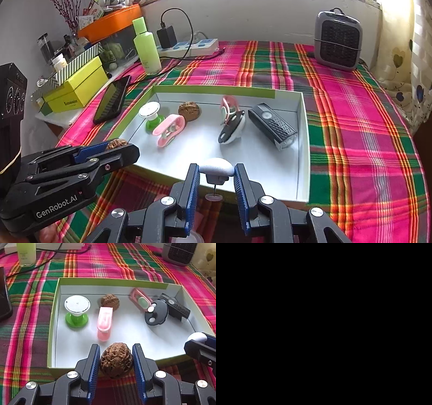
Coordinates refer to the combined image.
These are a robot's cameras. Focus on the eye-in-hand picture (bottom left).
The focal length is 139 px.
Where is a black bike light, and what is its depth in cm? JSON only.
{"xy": [175, 308], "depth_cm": 22.9}
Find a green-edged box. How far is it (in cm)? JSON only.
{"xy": [53, 318], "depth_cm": 16.1}
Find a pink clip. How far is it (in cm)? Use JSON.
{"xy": [104, 322], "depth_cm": 17.7}
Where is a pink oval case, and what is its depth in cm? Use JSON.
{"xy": [139, 301], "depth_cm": 23.1}
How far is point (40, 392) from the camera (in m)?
0.061
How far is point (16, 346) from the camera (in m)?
0.149
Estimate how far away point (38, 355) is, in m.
0.150
